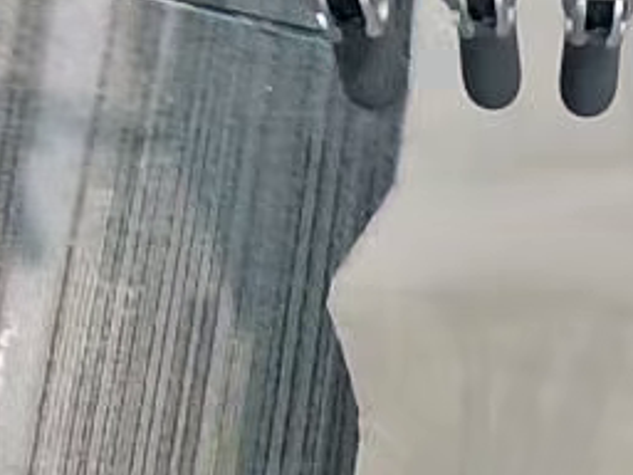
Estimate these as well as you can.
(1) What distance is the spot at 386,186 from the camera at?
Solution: 592 mm.
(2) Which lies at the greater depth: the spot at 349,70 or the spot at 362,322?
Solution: The spot at 362,322.
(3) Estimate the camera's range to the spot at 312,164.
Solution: 579 mm.
